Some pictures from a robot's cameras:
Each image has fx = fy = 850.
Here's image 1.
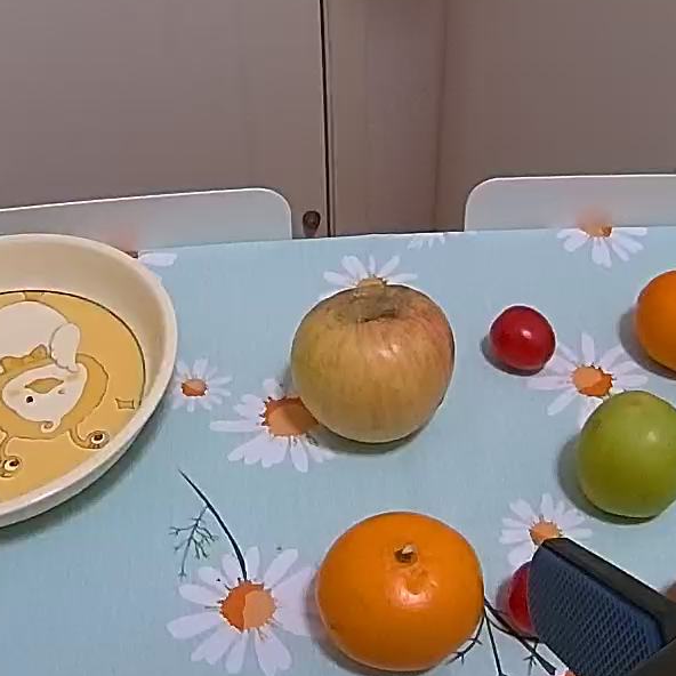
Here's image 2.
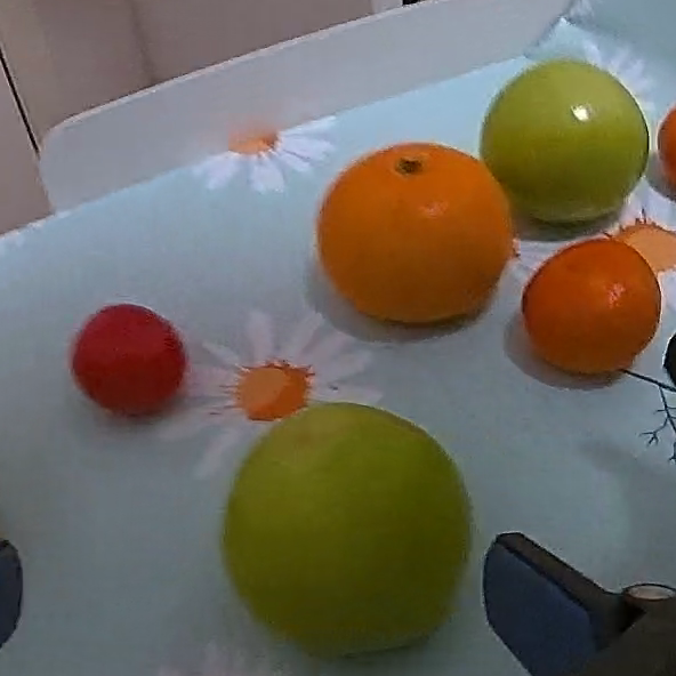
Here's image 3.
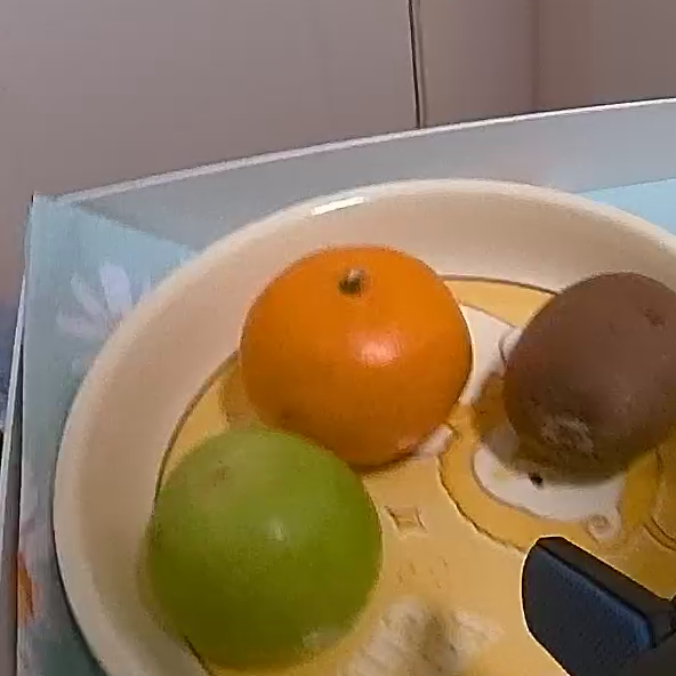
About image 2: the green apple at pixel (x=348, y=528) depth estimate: 16.2 cm
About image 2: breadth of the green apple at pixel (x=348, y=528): 5.0 cm
